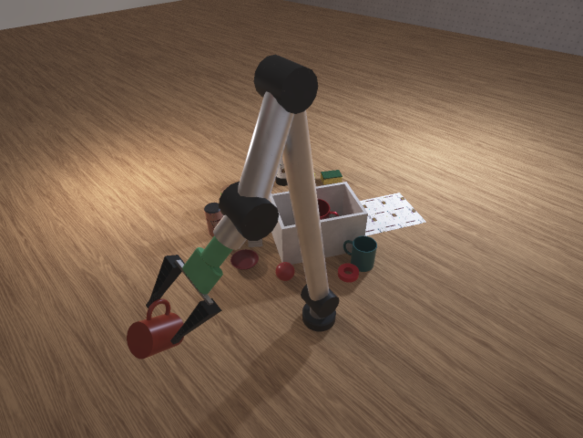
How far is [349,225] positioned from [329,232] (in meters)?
0.072

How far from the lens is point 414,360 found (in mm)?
1060

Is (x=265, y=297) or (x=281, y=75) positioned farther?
(x=265, y=297)

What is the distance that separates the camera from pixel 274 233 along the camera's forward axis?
1408mm

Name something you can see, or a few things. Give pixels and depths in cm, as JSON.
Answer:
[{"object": "mug", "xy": [362, 257], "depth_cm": 127.9}, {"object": "bowl", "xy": [244, 259], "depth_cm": 136.8}, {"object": "sponge", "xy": [331, 177], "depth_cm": 171.3}]

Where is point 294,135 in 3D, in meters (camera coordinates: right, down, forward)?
(0.006, -0.152, 0.700)

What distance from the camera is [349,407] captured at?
96.4 centimetres

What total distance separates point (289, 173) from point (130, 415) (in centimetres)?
72.5

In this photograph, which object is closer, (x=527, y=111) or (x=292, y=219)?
(x=292, y=219)

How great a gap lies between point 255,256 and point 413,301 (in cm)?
54.8

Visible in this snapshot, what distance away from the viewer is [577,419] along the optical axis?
934 mm

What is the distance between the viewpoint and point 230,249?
707 mm

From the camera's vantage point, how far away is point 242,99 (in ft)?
8.268

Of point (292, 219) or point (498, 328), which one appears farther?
point (292, 219)

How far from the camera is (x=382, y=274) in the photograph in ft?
4.297

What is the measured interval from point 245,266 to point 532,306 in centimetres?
92.8

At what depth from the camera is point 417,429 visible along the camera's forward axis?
36.29 inches

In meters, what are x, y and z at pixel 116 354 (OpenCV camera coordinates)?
(-0.497, 0.383, 1.088)
